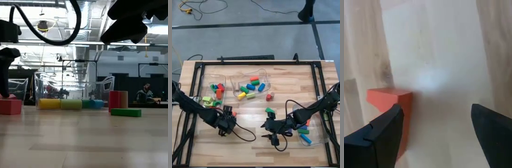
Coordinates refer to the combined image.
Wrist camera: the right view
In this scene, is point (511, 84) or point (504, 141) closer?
point (504, 141)

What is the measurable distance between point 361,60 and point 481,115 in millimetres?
130

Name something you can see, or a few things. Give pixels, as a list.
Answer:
- orange block (391, 105)

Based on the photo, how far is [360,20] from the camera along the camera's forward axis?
0.157 meters

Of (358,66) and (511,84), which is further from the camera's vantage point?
(358,66)

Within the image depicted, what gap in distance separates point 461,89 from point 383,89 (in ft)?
0.233

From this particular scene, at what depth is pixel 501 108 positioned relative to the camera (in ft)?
0.413

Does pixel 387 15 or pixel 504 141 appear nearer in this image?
pixel 504 141

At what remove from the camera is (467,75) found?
13.2cm

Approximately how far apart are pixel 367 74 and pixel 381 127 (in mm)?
102

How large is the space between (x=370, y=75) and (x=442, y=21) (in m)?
0.089

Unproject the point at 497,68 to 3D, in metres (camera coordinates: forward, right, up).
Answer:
(0.126, 0.057, 0.013)

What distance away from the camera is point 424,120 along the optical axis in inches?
5.64

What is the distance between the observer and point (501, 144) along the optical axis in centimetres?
7.3

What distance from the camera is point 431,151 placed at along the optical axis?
143 millimetres

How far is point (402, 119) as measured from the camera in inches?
3.86

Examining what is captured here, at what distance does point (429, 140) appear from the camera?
0.143 metres

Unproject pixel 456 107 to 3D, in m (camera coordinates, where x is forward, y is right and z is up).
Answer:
(0.135, 0.025, -0.021)
